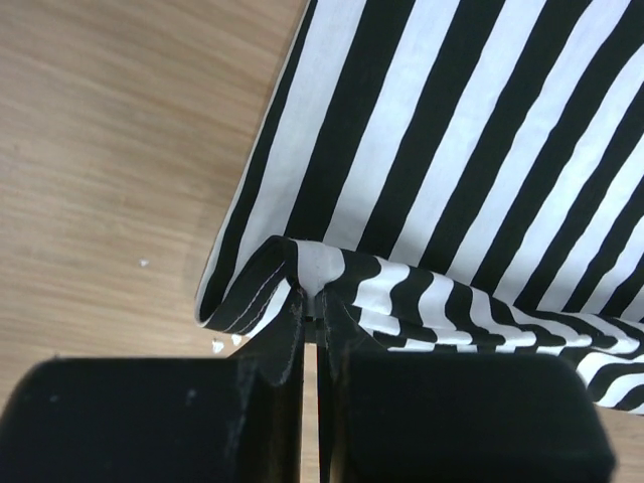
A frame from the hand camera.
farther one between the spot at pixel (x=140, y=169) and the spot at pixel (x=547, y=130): the spot at pixel (x=547, y=130)
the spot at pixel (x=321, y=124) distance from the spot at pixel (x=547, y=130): 11.7 centimeters
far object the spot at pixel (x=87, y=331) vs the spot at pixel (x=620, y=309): the spot at pixel (x=620, y=309)
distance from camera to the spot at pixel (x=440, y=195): 20.0 centimeters
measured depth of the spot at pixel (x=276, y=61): 15.8 centimeters
